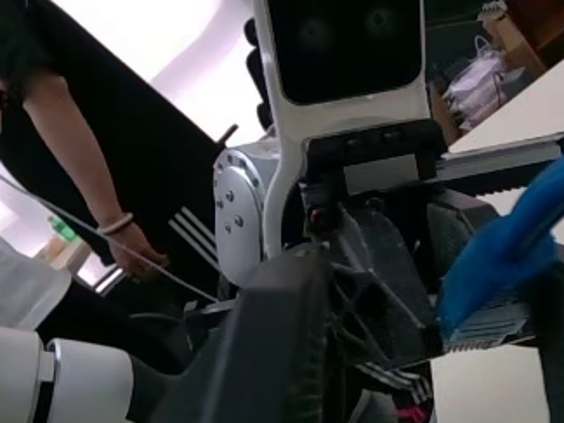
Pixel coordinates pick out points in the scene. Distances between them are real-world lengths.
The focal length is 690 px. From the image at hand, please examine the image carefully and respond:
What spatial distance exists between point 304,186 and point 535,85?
24.81 inches

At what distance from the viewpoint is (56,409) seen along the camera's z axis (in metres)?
0.347

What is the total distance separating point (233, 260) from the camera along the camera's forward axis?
292mm

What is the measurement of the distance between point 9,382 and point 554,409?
31.2 centimetres

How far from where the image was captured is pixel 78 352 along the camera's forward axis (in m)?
0.371

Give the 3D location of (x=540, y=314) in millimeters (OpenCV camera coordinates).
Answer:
(32, 13, 82)

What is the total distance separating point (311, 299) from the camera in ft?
0.251

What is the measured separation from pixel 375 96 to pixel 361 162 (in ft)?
0.066

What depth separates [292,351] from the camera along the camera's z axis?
6.8cm

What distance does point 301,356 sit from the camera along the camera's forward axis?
70 millimetres

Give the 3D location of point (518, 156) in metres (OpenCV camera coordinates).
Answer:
(0.061, -0.014, 0.172)

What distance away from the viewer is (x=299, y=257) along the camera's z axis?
0.276ft

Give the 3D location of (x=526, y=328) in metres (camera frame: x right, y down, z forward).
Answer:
(0.035, 0.017, 0.094)

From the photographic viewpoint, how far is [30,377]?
34.5cm

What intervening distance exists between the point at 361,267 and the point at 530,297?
47mm

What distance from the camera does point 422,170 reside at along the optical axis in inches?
6.88

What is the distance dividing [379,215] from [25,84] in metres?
1.015
